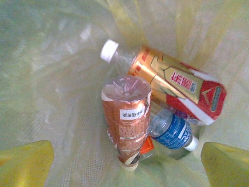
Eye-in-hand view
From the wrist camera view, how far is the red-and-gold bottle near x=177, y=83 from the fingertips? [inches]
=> approximately 5.2 inches
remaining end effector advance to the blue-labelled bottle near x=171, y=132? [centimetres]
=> approximately 13.1 centimetres
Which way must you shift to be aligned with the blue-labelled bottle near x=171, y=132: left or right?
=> right
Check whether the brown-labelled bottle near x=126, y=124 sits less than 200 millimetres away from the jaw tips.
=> yes
